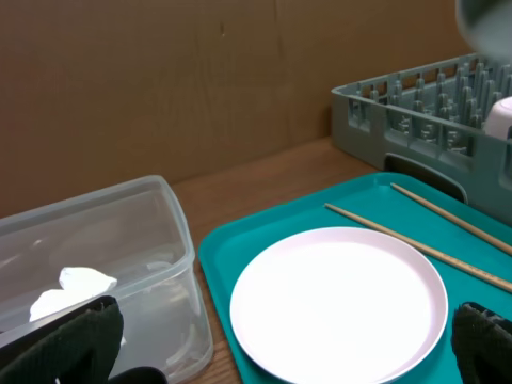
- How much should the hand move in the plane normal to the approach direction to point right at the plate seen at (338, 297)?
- 0.046 meters to the right; 0.156 meters down
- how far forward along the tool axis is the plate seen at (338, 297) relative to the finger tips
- 0.176 meters
